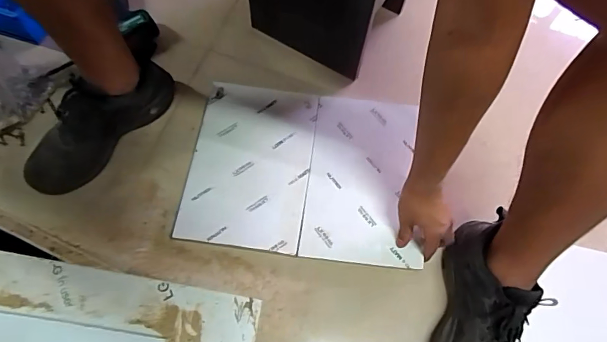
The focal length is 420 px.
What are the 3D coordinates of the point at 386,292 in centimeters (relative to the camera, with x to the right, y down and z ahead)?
(13.3, 19.4, 67.2)

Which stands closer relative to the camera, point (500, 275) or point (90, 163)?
point (500, 275)

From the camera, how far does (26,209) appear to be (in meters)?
0.710

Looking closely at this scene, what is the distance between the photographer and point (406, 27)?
0.873 meters

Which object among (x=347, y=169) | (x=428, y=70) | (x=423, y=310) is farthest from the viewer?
(x=347, y=169)

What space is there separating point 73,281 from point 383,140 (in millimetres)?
513

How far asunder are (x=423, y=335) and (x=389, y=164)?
27.7 centimetres

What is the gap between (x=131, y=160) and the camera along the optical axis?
0.737m

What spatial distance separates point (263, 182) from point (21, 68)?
499mm

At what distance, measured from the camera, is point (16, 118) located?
2.439 ft

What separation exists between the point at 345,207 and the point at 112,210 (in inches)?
15.50

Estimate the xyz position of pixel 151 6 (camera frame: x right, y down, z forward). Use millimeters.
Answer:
(-324, -350, 896)

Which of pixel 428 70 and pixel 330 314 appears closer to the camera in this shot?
pixel 428 70

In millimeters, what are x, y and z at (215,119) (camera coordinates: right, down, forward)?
(-158, -91, 753)

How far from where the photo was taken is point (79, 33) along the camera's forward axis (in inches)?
22.26

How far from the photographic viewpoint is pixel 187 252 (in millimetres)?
687

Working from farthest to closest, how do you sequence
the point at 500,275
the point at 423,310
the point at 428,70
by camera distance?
the point at 423,310 > the point at 500,275 > the point at 428,70

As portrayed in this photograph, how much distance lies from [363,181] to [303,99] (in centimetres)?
19.0

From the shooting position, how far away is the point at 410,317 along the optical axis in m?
0.655

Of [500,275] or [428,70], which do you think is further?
[500,275]

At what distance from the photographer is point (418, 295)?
66.6 centimetres

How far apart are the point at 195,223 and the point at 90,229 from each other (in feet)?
0.603

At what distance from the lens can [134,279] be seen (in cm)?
46.0
